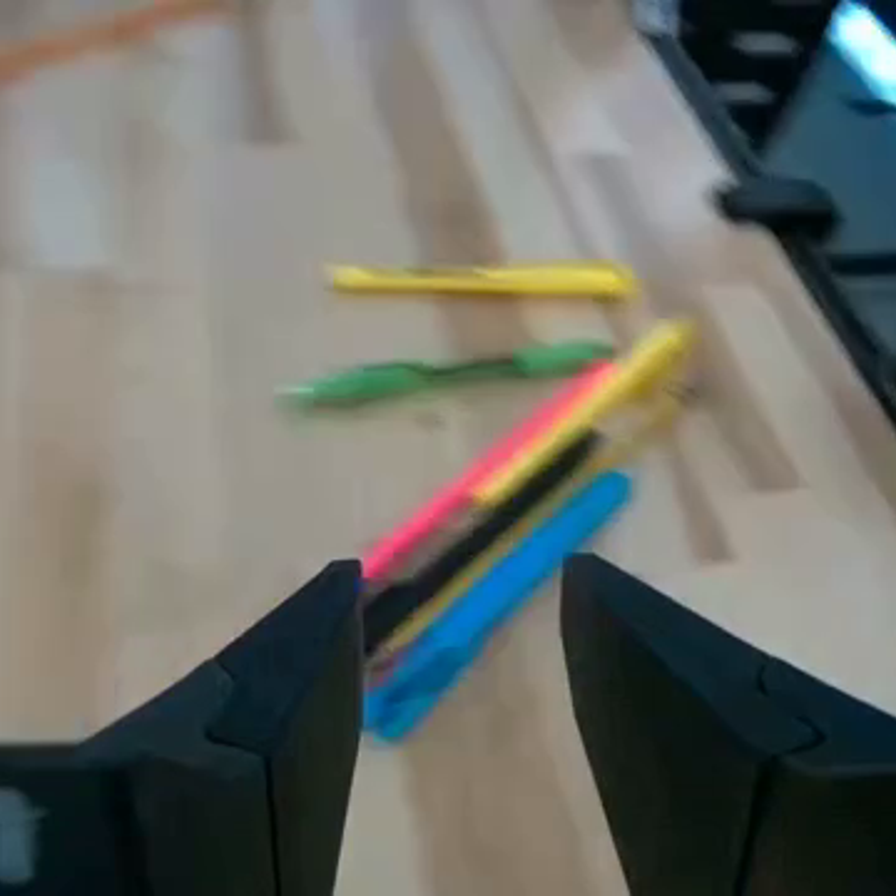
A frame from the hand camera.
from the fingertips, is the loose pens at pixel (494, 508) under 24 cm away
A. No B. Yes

B

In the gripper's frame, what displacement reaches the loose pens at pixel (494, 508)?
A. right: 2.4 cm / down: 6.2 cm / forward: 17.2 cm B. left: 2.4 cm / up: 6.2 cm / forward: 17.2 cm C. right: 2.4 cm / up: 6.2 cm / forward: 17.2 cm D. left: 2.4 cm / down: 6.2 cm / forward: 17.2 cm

A

